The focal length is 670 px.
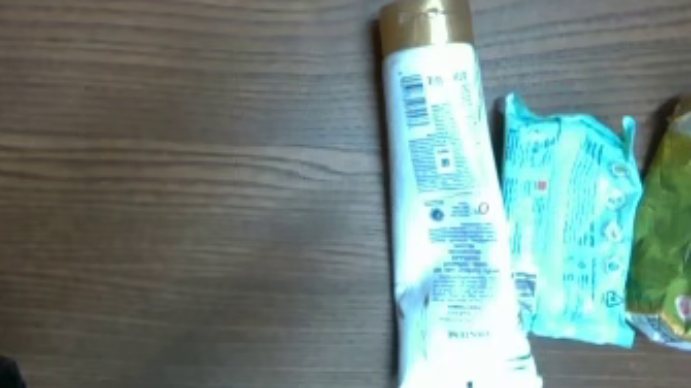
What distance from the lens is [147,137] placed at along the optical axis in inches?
14.29

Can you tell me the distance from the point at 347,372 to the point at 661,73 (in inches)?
9.93

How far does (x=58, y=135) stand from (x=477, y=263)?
230 millimetres

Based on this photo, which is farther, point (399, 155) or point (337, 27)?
point (337, 27)

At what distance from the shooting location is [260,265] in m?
0.370

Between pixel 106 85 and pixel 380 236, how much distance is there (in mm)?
169

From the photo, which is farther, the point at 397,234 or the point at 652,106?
the point at 652,106

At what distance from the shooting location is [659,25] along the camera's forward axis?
1.269ft

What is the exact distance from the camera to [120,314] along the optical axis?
14.35 inches

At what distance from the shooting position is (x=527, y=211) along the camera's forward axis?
1.173ft

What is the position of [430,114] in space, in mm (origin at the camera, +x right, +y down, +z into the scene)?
(42, -40, 331)

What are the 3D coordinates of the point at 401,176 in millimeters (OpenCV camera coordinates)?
(29, -9, 348)

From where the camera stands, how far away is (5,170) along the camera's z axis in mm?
357

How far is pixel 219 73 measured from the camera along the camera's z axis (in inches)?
14.39

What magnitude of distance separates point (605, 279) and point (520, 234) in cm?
5.1

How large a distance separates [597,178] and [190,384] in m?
0.247

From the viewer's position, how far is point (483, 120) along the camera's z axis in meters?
0.336

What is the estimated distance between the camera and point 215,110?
366 millimetres

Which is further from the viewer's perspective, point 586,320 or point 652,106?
point 652,106

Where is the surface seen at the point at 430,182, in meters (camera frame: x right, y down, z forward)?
(0.043, -0.006, 0.340)

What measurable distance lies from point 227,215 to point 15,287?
0.381 ft
